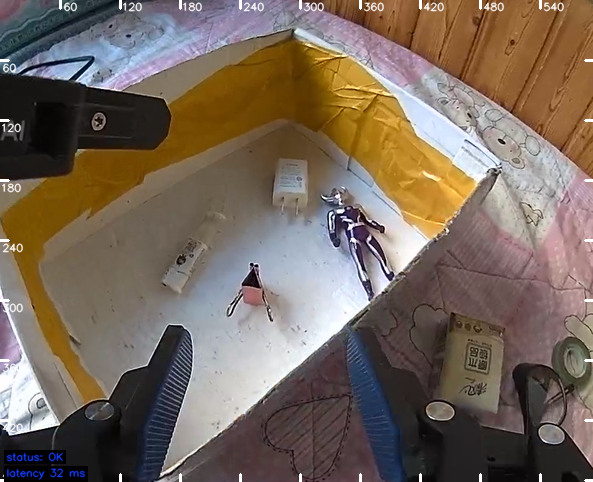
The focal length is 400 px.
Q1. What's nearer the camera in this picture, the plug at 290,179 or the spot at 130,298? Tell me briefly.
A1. It looks like the spot at 130,298 is nearer.

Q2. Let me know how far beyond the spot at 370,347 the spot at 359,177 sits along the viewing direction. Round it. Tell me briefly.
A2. By about 28 cm.

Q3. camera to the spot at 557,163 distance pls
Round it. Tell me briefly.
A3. Approximately 43 cm.

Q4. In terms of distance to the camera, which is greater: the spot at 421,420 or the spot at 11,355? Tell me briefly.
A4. It's the spot at 11,355.

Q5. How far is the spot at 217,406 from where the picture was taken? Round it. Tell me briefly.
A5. The camera is 26 cm from the spot at 217,406.

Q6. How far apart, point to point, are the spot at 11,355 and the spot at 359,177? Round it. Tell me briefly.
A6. About 36 cm.

